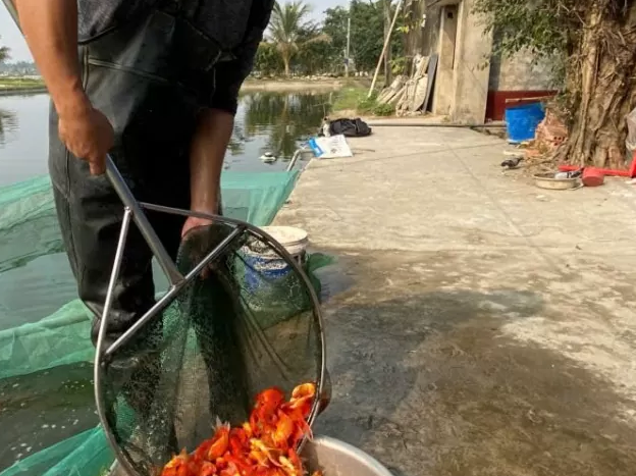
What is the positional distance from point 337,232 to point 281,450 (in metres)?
3.14

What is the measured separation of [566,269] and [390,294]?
1195 millimetres

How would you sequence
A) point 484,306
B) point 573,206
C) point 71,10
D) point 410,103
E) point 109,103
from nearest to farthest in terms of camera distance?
point 71,10, point 109,103, point 484,306, point 573,206, point 410,103

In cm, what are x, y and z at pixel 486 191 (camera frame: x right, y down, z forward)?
(157, -46, 642)

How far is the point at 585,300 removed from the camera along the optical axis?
361 centimetres

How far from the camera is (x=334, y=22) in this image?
4163 cm

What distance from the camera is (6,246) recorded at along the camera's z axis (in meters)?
5.00

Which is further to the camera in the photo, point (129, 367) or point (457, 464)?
point (457, 464)

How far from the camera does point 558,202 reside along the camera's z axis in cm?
594

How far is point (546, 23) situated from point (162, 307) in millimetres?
7530

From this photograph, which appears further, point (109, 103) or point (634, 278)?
point (634, 278)

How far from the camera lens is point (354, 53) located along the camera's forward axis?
126ft

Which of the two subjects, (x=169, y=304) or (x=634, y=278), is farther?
(x=634, y=278)

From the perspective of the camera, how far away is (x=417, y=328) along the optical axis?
3.15m

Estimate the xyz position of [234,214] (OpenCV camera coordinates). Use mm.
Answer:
(-785, -219, 5834)

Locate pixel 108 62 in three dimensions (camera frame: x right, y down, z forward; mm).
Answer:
(-570, -479, 1644)

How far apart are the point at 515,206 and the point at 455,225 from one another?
2.94 ft

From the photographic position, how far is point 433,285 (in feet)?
12.3

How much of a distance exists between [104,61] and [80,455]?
1274 millimetres

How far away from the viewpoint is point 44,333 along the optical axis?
2.90 metres

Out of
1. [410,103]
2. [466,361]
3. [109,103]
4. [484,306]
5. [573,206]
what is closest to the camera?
[109,103]

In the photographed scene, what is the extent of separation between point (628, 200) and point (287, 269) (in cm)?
478

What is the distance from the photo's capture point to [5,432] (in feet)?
10.5
